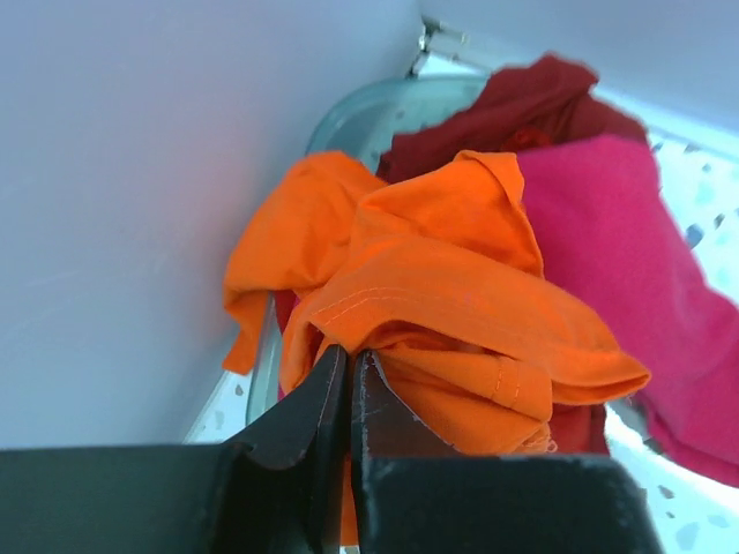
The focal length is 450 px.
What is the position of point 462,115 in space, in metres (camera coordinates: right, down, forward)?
(0.069, -0.132, 0.360)

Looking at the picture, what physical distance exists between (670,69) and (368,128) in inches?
9.96

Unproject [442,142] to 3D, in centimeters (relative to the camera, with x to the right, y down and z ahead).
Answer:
(5.3, -11.2, 36.4)

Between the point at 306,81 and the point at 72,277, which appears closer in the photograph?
the point at 72,277

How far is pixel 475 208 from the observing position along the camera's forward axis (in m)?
0.171

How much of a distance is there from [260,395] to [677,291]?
0.305 metres

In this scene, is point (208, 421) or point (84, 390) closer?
point (84, 390)

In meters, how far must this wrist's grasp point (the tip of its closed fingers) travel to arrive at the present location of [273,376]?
0.232

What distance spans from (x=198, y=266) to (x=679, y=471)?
41.4cm

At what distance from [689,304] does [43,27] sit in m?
0.401

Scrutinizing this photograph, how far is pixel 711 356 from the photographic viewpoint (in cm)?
29.2

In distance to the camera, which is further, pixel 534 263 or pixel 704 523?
pixel 704 523

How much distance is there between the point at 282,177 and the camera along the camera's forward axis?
41.8 cm

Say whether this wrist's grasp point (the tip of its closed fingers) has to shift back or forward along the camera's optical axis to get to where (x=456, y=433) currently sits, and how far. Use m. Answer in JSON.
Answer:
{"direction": "back", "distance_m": 0.028}

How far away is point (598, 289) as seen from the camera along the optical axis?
27.5 cm

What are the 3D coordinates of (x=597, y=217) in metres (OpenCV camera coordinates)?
(0.141, -0.040, 0.285)

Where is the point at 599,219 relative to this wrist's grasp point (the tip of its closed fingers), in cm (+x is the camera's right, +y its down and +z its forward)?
(15.0, -6.3, 13.7)

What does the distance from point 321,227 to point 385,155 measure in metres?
0.112

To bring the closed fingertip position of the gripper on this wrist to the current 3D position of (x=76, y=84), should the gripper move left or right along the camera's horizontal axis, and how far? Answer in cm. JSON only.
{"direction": "left", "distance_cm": 15.2}

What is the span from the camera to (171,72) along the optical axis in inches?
10.99

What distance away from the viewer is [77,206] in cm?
27.1

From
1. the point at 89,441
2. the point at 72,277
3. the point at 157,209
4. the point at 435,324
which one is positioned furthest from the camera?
the point at 89,441

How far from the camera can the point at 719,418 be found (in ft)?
1.001

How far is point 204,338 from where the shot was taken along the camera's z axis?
1.400 ft

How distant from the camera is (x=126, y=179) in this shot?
291 mm

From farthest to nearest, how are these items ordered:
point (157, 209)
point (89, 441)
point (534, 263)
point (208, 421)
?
point (208, 421), point (89, 441), point (157, 209), point (534, 263)

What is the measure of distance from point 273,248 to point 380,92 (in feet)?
0.545
